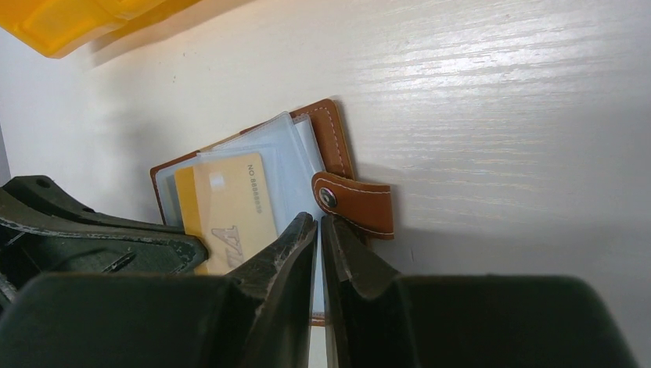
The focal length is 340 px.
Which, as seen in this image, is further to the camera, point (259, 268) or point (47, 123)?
point (47, 123)

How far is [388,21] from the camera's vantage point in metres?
0.128

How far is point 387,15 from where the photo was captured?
12.8 centimetres

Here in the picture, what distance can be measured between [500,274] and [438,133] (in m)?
0.055

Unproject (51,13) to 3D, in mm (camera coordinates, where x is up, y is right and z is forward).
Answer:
(104, -168, 204)

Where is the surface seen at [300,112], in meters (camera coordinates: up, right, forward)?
(0.033, -0.011, 0.156)

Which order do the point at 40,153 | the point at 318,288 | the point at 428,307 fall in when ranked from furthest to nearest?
the point at 40,153 → the point at 318,288 → the point at 428,307

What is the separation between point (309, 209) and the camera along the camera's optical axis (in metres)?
0.157

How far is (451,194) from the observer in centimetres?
12.5

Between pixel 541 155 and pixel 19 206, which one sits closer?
pixel 541 155

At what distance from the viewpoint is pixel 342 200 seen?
0.143 metres

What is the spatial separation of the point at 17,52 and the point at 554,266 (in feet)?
1.805

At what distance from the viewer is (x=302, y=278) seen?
102mm

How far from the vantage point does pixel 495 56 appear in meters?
0.109

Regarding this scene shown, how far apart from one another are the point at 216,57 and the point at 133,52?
0.095 m

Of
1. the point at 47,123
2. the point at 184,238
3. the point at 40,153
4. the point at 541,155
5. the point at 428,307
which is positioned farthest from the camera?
the point at 40,153

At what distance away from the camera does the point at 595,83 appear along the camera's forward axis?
95mm

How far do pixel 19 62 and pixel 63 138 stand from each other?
138 mm

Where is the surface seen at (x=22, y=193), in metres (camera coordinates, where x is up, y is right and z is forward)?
(-0.005, -0.171, 0.188)

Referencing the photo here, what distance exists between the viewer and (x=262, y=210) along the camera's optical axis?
171 mm

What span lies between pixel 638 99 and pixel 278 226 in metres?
0.140

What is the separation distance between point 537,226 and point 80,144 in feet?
1.239
